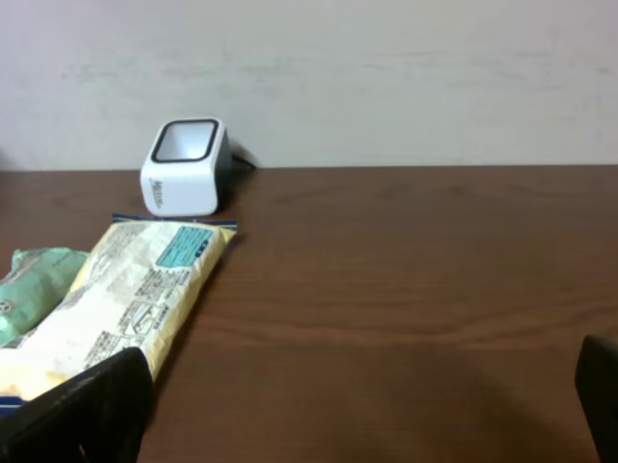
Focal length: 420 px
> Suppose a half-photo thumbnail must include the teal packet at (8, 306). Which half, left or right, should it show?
left
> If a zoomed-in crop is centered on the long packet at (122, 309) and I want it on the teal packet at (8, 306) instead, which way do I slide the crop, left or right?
left
